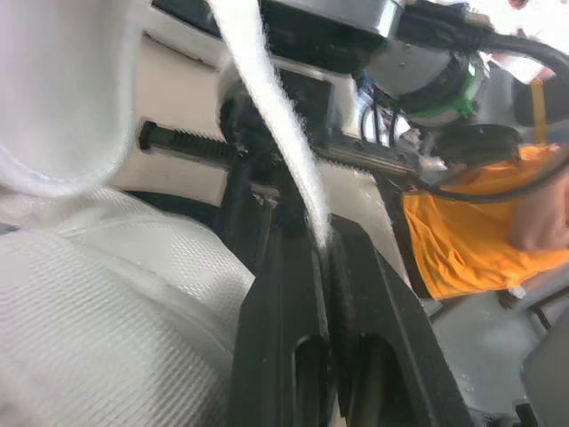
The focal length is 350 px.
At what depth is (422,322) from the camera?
6.0cm

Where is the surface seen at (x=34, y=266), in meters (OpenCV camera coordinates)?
(-0.053, 0.012, 0.073)

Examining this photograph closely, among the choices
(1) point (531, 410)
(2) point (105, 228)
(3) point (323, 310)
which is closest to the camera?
(3) point (323, 310)

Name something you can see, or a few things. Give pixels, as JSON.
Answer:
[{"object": "strap", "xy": [268, 116]}]

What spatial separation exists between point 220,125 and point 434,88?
0.518ft

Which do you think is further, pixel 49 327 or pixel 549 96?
pixel 549 96

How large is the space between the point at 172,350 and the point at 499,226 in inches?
38.31

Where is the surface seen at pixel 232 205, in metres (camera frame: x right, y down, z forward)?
(-0.018, -0.002, 0.119)

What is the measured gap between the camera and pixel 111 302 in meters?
0.07

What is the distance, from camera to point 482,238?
0.88 m

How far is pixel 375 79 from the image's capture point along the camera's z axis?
0.23 metres

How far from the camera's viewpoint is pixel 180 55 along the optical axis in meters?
0.30

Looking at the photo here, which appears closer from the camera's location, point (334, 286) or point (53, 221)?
point (334, 286)

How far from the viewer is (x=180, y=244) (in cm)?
9.9

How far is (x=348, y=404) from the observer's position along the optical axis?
0.06 metres

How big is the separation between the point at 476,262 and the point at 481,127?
74.4 centimetres

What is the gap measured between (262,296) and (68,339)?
3.6 cm

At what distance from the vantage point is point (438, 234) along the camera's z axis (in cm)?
91.3
